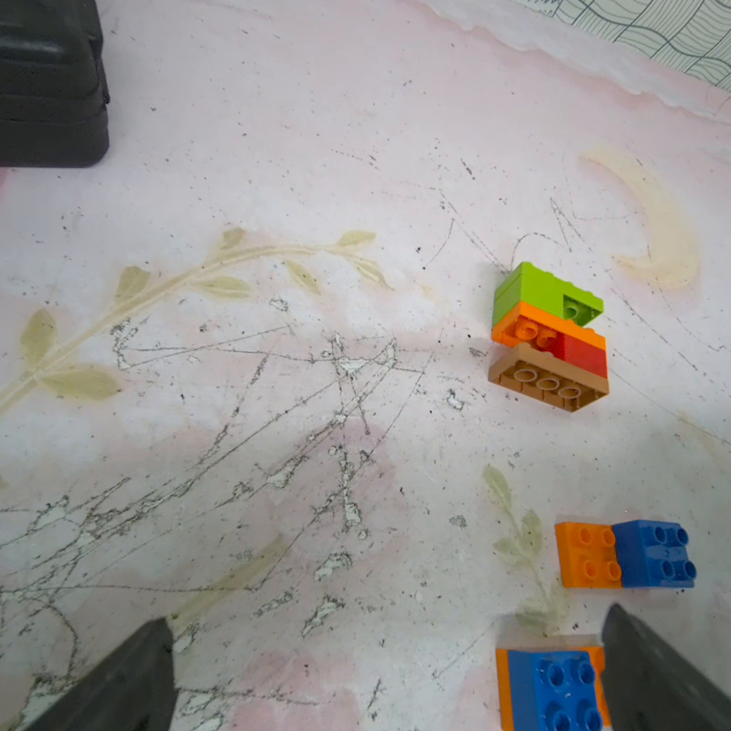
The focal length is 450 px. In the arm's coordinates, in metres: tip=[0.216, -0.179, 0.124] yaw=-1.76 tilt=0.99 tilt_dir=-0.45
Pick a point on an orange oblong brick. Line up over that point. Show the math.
Orange oblong brick: pixel (584, 542)
Spot straight below the gripper: (293, 641)
Error right in the image ≈ 0.149 m
Error up in the image ≈ 0.044 m
Image right, in the arm's axes = (cos(yaw), sin(yaw)) = (cos(-1.76), sin(-1.76)) = (-0.188, -0.982)
Image up, in the arm's axes = (-sin(yaw), cos(yaw)) = (0.982, -0.188)
Move = error right × image right + error up × image up = 0.149 × (-0.188, -0.982) + 0.044 × (0.982, -0.188) = (0.015, -0.155) m
Goal = tip + move = (0.216, -0.179) + (0.015, -0.155) = (0.231, -0.334) m
Distance to move = √(0.015² + (-0.155)²) = 0.156 m
Already lined up (within 0.02 m)? 0.156 ≥ 0.02, so no
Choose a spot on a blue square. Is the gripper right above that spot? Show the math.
Blue square: pixel (656, 564)
Spot straight below the gripper: (293, 641)
Error right in the image ≈ 0.179 m
Error up in the image ≈ 0.032 m
Image right, in the arm's axes = (cos(yaw), sin(yaw)) = (cos(-1.76), sin(-1.76)) = (-0.188, -0.982)
Image up, in the arm's axes = (-sin(yaw), cos(yaw)) = (0.982, -0.188)
Move = error right × image right + error up × image up = 0.179 × (-0.188, -0.982) + 0.032 × (0.982, -0.188) = (-0.002, -0.182) m
Goal = tip + move = (0.216, -0.179) + (-0.002, -0.182) = (0.214, -0.361) m
Distance to move = √((-0.002)² + (-0.182)²) = 0.182 m
Lined up (within 0.02 m)? 0.182 ≥ 0.02, so no
